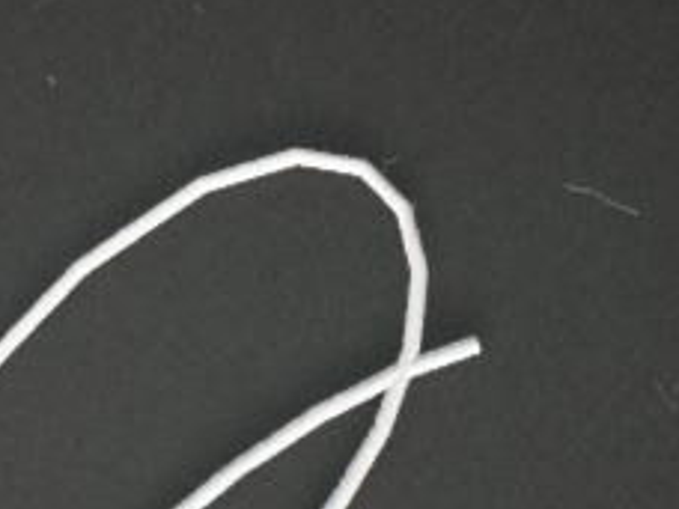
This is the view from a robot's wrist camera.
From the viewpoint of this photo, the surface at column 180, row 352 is 27 cm away.
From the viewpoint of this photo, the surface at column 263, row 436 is 26 cm away.
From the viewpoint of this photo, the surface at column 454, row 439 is 26 cm away.
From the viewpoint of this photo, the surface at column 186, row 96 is 29 cm away.
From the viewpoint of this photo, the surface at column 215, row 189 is 28 cm away.
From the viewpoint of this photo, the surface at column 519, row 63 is 29 cm away.
